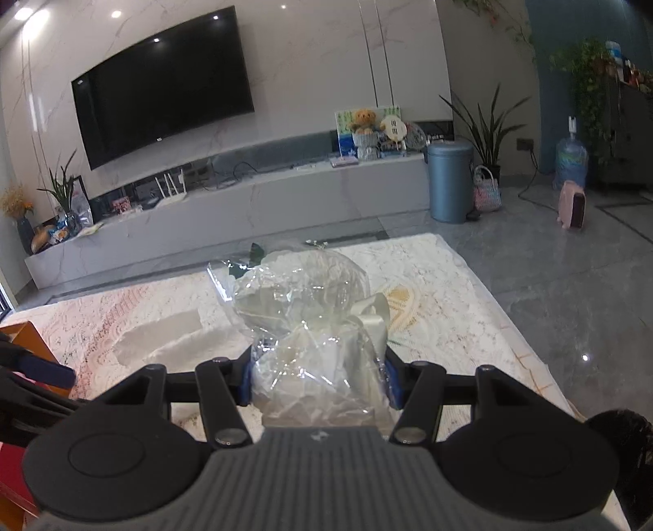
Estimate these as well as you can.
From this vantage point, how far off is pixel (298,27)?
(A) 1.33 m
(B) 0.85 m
(A)
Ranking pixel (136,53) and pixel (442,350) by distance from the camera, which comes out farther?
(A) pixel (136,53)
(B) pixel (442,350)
(A)
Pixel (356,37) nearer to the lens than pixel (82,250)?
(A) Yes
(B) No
(A)
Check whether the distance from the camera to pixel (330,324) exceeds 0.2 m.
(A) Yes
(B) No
(B)
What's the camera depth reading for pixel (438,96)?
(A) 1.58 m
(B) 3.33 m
(A)
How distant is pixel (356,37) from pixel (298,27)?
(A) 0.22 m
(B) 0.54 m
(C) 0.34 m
(C)
